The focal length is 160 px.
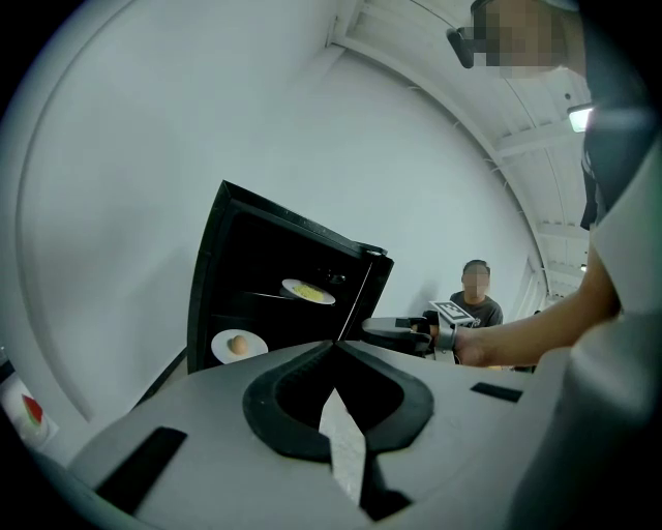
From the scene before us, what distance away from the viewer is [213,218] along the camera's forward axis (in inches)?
7.44

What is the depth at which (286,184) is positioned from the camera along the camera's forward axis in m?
0.86

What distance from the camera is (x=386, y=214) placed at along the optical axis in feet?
3.38

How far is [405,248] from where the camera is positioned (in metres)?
1.11

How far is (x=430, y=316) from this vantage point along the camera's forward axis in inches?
8.57

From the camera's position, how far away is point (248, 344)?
382 mm

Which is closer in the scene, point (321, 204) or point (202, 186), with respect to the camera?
point (202, 186)

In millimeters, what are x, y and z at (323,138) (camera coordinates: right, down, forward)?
(-58, -826, 853)

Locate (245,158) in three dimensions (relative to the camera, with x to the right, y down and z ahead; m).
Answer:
(-0.504, -0.620, 0.740)

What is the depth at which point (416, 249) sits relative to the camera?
1.13 m

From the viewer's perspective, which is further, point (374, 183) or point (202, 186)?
point (374, 183)

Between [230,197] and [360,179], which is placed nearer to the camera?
[230,197]

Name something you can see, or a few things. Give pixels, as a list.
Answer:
- fridge [222,269]

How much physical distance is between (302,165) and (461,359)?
1.09m

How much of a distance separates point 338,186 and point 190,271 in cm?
96.5

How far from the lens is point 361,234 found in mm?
1015

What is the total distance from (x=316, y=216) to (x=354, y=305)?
0.68m

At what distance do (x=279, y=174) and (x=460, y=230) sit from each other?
62.65 inches
